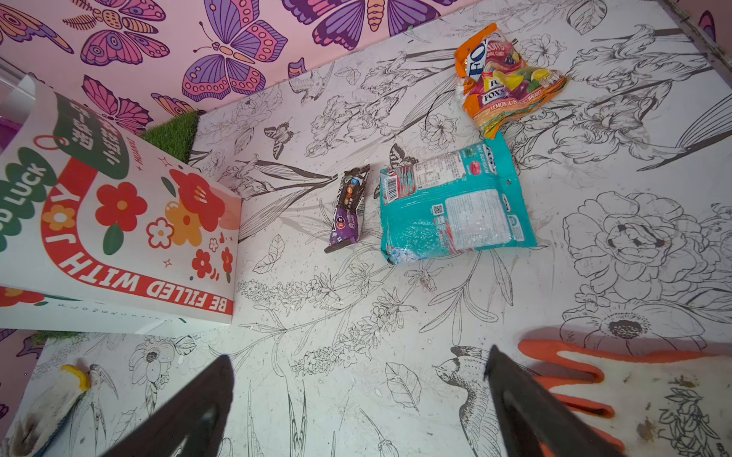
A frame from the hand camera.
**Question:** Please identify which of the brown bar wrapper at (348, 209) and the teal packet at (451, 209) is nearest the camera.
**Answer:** Between the teal packet at (451, 209) and the brown bar wrapper at (348, 209), the nearer to the camera turns out to be the teal packet.

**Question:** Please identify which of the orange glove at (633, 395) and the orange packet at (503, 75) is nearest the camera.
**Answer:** Between the orange packet at (503, 75) and the orange glove at (633, 395), the nearer to the camera turns out to be the orange glove.

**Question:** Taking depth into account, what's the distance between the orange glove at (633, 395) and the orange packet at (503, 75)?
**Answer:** The real-world distance between the orange glove at (633, 395) and the orange packet at (503, 75) is approximately 32.3 centimeters.

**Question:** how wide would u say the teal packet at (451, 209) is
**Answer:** To grasp the teal packet at (451, 209), the gripper must open about 11.6 centimeters.

